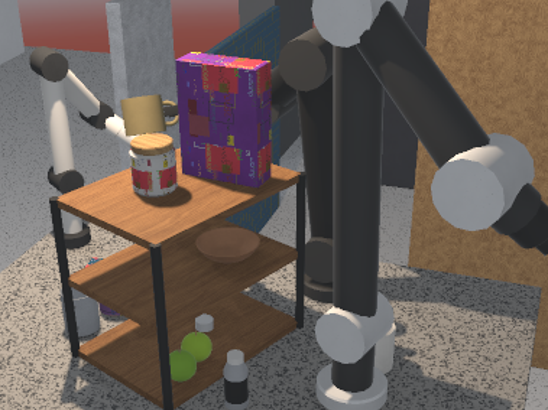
pixel 541,237 or the box at pixel 224,117 in front: pixel 541,237
camera-to-bowl at pixel 227,244 distance: 1.70 meters
pixel 302,326 depth value: 1.76 meters
measured distance the box at pixel 224,117 to the jar at pixel 153,165: 0.15 meters
